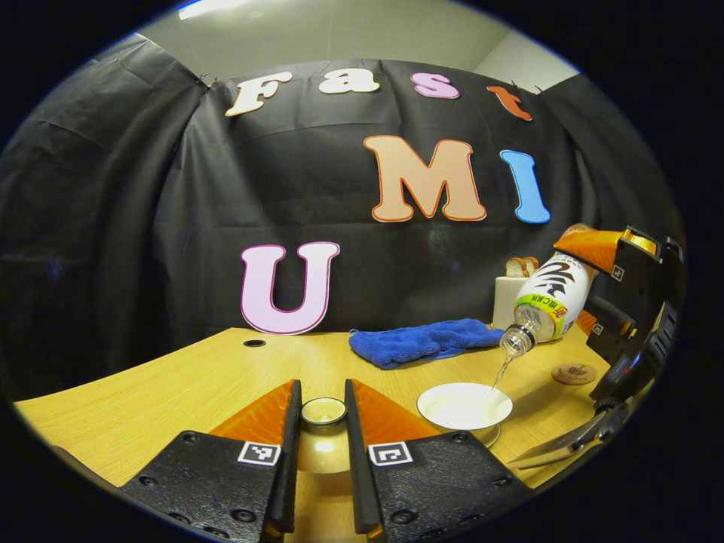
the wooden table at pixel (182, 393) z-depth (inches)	9.2
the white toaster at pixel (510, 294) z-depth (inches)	24.5
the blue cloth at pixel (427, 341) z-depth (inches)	18.9
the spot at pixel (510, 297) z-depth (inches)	24.6
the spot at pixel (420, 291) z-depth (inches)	30.4
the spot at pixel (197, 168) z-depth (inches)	27.0
